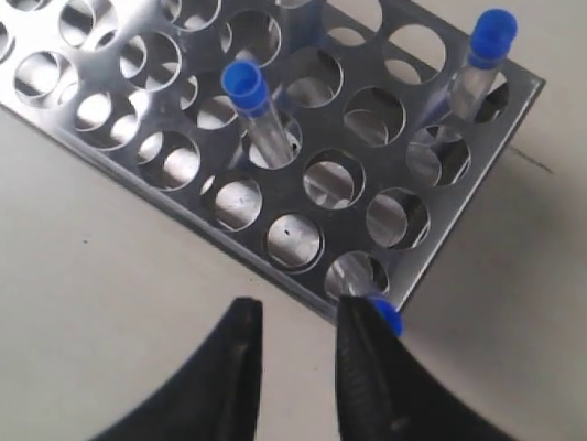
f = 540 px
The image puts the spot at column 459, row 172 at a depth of 185 mm.
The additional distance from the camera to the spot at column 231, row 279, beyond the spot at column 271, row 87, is 79 mm.
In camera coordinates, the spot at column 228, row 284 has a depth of 268 mm.
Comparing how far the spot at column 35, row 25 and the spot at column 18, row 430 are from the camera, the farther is the spot at column 18, row 430.
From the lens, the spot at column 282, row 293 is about 266 mm away.
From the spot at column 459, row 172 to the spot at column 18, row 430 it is 235 mm.
